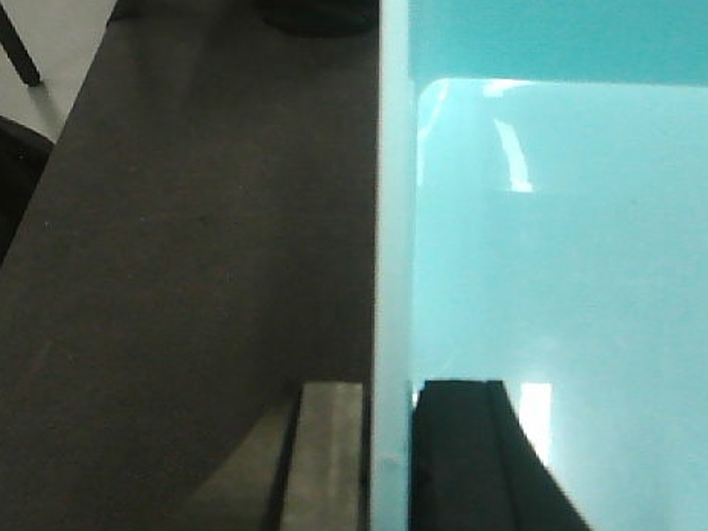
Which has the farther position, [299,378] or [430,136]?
[299,378]

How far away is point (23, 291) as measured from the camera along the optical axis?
1.585 feet

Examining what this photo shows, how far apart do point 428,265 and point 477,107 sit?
0.055 meters

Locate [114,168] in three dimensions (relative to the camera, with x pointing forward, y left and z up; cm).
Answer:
(53.3, 16.8, 6.9)

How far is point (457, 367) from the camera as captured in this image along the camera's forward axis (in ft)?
0.664

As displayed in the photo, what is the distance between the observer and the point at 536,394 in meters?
0.203

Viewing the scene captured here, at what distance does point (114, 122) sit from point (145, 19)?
4.26 inches

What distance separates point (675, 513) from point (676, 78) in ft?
0.406

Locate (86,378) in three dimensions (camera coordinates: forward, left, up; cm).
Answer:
(46.4, 16.0, -6.7)

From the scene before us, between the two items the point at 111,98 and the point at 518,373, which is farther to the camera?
the point at 111,98

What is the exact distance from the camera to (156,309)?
0.518 meters

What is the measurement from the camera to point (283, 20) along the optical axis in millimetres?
693

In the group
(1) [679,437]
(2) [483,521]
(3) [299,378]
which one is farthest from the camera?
(3) [299,378]

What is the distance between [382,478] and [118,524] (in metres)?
0.411

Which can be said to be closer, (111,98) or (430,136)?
(430,136)

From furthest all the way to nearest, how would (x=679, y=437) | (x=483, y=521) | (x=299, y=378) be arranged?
(x=299, y=378), (x=679, y=437), (x=483, y=521)

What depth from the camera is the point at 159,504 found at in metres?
0.455

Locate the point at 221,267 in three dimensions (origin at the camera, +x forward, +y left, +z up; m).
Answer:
(0.543, 0.095, -0.001)

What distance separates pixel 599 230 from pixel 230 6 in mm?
516

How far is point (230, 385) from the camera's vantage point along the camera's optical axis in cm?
48.8

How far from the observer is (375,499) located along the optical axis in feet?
0.273

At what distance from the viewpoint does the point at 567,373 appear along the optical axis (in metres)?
0.204

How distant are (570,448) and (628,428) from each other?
0.052 feet
